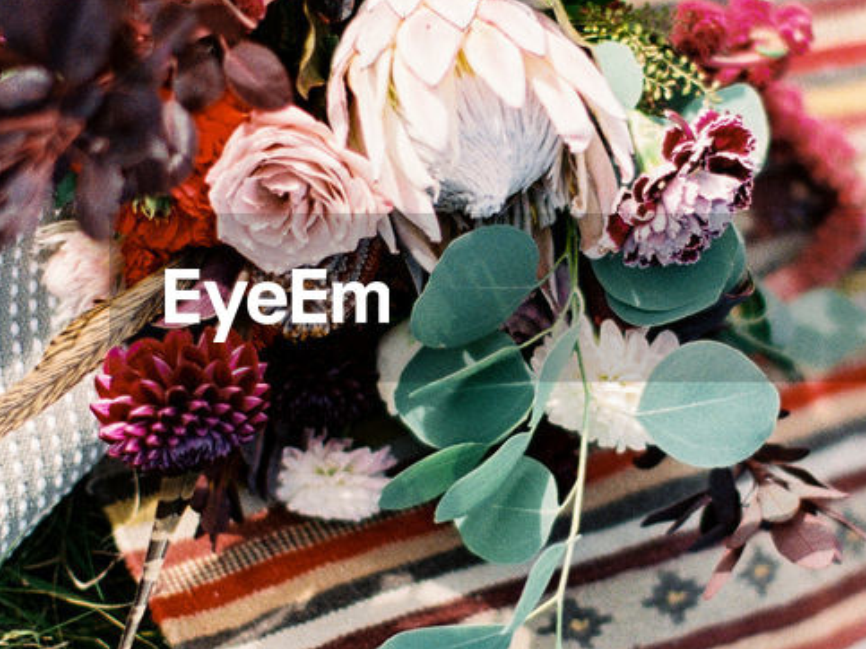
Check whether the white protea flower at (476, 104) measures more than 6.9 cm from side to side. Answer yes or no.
Yes
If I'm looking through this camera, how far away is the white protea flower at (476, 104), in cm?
About 64 cm
